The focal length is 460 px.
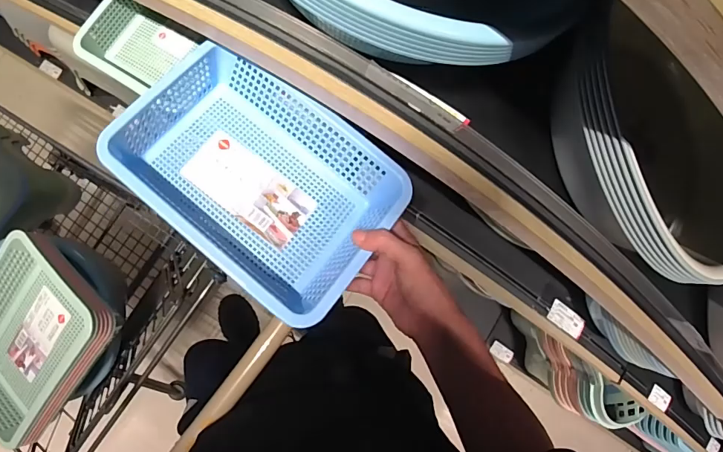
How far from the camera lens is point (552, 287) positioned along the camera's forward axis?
76.1 centimetres

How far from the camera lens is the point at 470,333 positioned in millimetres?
424

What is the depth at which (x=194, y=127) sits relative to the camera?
18.88 inches

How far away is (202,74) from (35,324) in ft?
1.42

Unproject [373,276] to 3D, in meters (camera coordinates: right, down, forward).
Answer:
(0.013, 0.054, 0.499)

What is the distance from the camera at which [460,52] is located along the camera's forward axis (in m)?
0.29

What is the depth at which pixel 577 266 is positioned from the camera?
441mm

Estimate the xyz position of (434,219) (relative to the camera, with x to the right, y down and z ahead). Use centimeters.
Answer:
(11.7, -1.0, 72.8)

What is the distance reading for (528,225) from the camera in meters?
0.42

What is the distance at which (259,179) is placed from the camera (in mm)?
491

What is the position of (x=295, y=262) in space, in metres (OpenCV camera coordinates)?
(-0.070, 0.039, 0.480)

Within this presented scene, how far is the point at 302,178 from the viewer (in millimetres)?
508

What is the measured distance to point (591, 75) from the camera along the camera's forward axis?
0.31 metres
